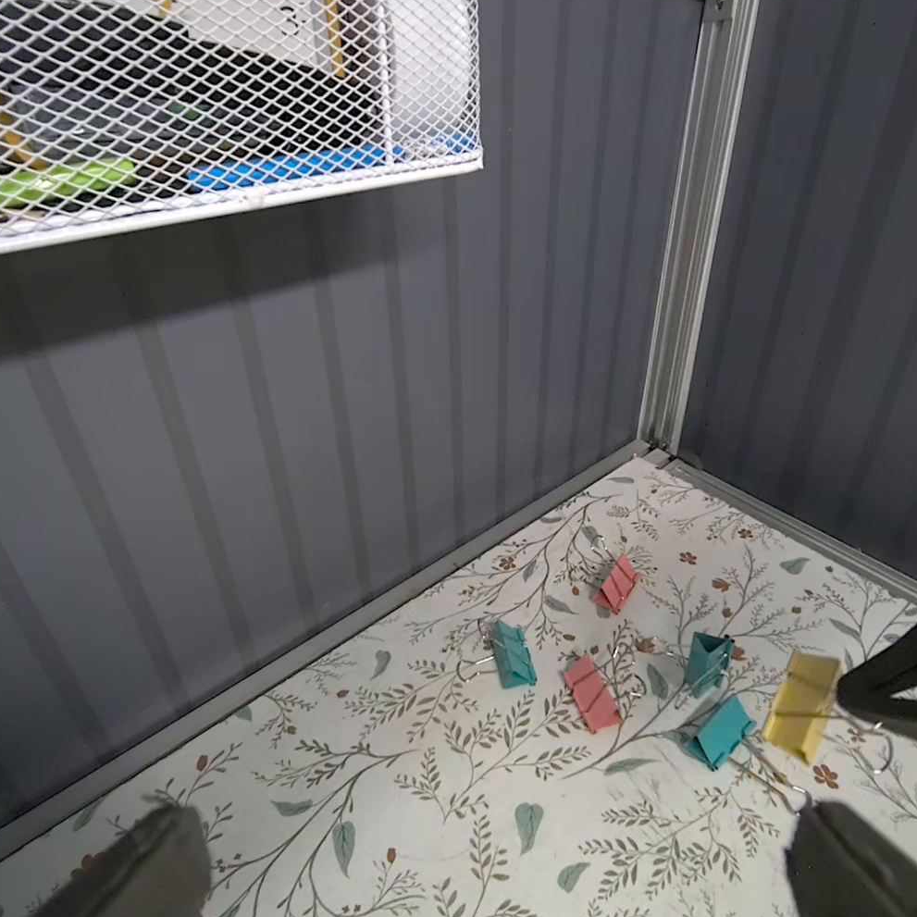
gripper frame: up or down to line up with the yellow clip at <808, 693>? down
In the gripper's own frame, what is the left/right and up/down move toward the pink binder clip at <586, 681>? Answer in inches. right by 2.9 inches; down by 10.1 inches
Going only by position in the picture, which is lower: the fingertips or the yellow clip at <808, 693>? the fingertips
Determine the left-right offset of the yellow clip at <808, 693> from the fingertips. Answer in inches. right by 6.7 inches
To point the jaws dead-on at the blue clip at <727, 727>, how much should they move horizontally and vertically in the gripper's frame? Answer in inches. right by 6.7 inches; down by 10.2 inches
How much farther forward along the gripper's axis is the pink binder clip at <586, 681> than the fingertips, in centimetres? 30.0 centimetres
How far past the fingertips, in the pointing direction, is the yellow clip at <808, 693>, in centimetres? 18.5 centimetres
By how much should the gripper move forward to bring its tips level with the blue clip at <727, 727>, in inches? 10.2 inches
